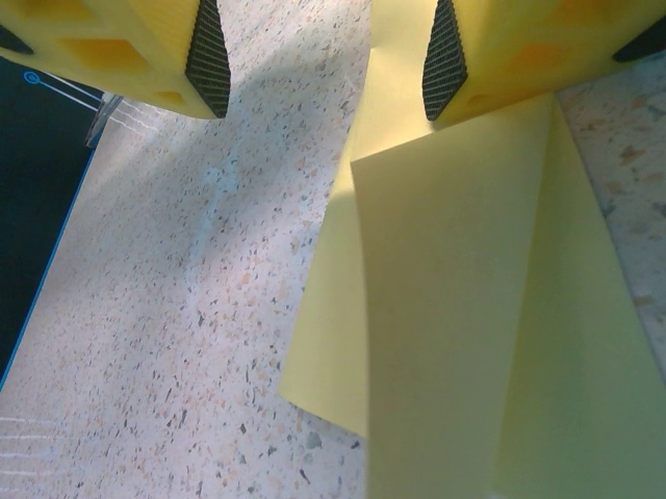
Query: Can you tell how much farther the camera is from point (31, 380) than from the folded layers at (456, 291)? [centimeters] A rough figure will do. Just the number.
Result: 24
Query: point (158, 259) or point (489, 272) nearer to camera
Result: point (489, 272)
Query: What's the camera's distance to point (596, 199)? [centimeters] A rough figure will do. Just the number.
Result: 6
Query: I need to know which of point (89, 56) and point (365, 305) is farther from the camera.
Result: point (365, 305)
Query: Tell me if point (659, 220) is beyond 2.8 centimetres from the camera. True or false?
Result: true
